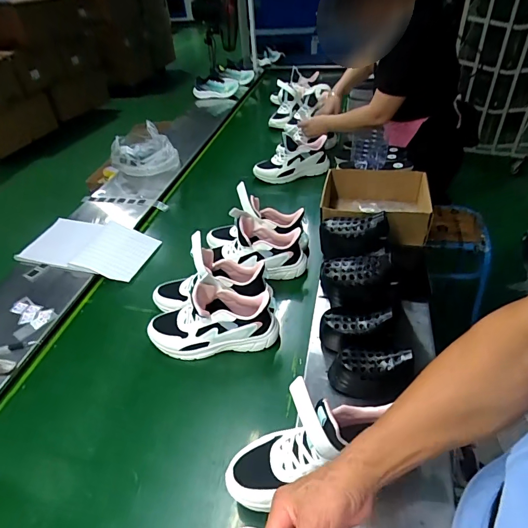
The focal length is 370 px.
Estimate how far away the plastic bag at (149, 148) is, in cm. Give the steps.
Edge pixels: (110, 155), (179, 155)
Actual size ≈ 25.4 cm
Size in pixels = 179 - 110 = 69 px
Depth = focal length × actual size / size in pixels = 370 × 25.4 / 69 = 136.2 cm
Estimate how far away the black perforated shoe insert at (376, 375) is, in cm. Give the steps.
Edge pixels: (327, 374), (414, 375)
Actual size ≈ 14.8 cm
Size in pixels = √((414 - 327)² + (375 - 374)²) = 87 px
Depth = focal length × actual size / size in pixels = 370 × 14.8 / 87 = 62.9 cm
